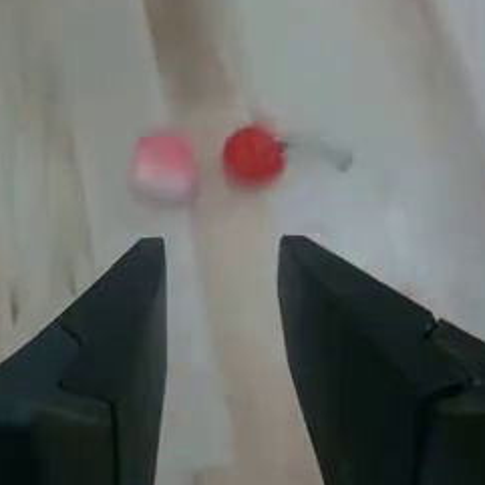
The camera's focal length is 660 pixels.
Prompt: Is the breadth of the red cherry at 254,147 smaller than 40 mm? Answer yes or no.
Response: Yes

